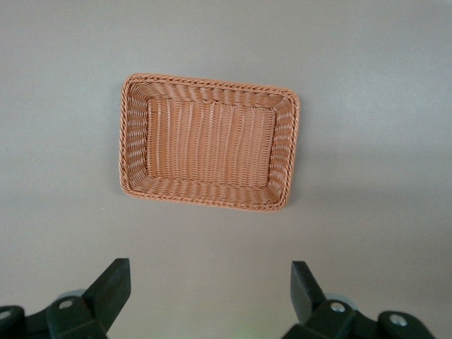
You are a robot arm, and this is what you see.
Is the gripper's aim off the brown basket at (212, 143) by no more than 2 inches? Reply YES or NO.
NO

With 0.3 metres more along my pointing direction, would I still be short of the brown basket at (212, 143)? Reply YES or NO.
YES

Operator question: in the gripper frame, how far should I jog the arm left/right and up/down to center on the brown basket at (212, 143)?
0.9 inches left / 3.5 inches up

